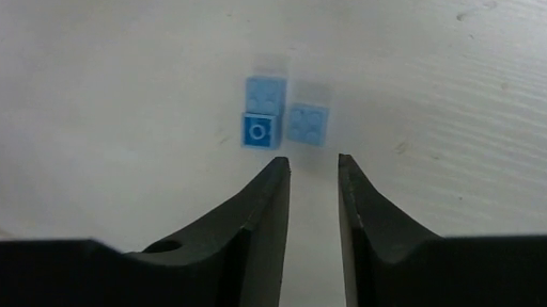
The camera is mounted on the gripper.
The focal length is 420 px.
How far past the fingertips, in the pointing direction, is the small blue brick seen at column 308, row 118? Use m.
0.033 metres
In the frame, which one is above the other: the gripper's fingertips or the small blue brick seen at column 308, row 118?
the small blue brick seen at column 308, row 118
